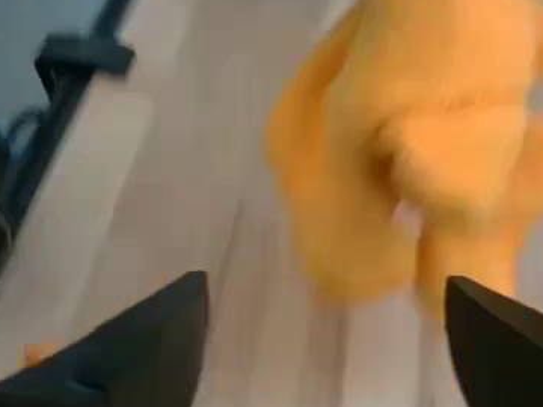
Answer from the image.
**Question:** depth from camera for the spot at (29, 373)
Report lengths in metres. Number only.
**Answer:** 0.063

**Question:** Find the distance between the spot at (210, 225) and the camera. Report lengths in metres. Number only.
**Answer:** 0.275

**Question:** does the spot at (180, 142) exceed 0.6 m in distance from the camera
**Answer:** No

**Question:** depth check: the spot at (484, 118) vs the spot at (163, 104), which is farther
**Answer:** spot at (163, 104)

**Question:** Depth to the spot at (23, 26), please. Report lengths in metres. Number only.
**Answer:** 1.390

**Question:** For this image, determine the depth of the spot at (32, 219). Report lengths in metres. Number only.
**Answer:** 0.266

